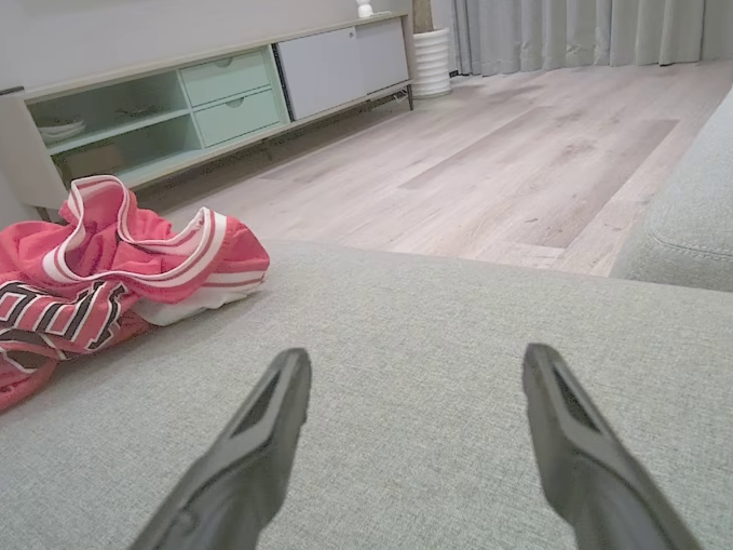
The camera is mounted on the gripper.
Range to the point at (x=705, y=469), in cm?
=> 19.2 cm
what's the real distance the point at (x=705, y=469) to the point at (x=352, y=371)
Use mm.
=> 181 mm
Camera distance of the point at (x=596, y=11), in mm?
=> 3232 mm
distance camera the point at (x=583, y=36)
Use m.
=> 3.339 m
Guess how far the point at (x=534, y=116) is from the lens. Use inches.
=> 95.5 in
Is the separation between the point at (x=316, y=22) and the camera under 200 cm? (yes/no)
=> no
